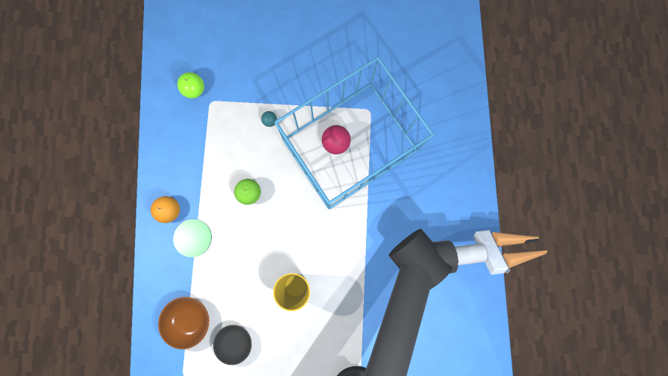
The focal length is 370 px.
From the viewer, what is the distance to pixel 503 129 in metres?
1.61

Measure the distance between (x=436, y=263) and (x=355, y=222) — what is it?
24.2 centimetres

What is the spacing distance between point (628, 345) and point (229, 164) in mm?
1720

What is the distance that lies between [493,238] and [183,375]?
796 millimetres

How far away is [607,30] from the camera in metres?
1.68

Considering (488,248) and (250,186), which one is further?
(250,186)

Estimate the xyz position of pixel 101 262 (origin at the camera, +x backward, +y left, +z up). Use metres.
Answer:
(-1.515, 0.957, -0.308)

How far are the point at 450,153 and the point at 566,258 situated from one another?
971 mm

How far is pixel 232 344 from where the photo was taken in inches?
34.80

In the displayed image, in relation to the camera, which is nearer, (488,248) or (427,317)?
(488,248)

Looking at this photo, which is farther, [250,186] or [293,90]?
[293,90]

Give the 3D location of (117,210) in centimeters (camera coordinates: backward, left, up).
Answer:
(-154.5, 90.6, -9.2)

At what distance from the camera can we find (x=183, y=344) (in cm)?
86.5

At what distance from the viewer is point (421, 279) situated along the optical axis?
0.74 metres

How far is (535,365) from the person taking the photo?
148.7 centimetres

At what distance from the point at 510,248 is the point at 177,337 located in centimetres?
130.3

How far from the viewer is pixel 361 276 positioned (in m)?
0.91

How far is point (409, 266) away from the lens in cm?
75.8

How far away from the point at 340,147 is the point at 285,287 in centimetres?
36.6

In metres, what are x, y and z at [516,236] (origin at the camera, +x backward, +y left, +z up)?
(-0.838, -0.414, -0.109)

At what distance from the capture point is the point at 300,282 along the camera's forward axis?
905 millimetres
